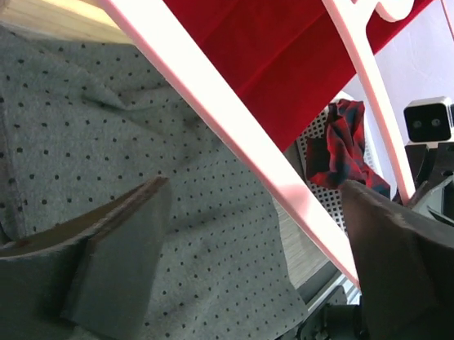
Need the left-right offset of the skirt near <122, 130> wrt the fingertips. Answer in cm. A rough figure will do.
left by 14

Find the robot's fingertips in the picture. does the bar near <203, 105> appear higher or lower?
higher

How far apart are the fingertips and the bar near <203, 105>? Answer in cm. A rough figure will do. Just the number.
5

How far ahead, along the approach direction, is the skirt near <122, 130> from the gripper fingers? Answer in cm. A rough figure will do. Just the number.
15

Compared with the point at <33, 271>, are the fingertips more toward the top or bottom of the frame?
top

